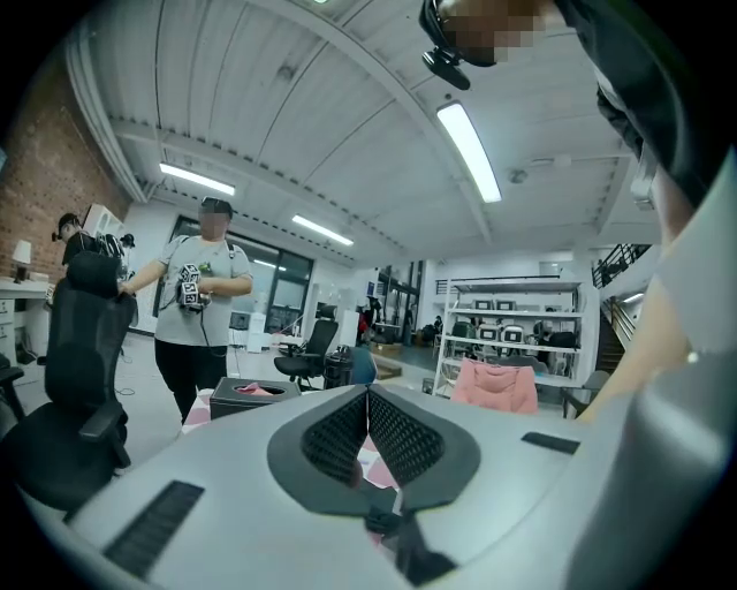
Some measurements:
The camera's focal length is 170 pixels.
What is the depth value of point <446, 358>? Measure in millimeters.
2551 millimeters from the camera.

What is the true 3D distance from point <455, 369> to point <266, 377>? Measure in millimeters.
Around 3035 millimeters.

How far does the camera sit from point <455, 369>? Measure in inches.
102.7 inches.

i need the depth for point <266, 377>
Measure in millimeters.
That's 2315 millimeters.

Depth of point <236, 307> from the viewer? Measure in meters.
I'd estimate 3.548 meters.

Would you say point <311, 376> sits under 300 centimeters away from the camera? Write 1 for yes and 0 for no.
1

